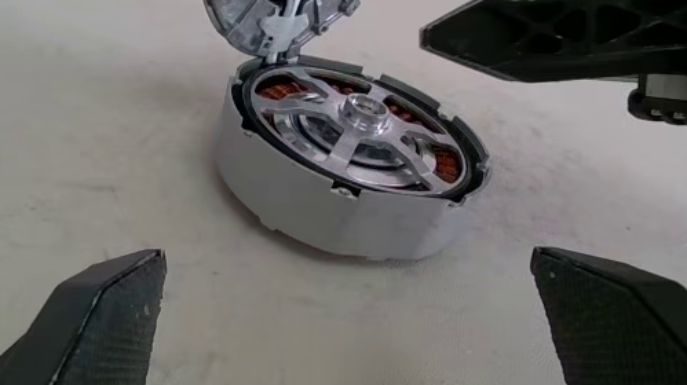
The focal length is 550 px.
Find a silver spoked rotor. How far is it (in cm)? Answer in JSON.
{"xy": [364, 132], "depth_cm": 17.8}
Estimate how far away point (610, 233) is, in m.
0.228
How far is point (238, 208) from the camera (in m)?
0.175
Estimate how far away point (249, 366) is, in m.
0.128
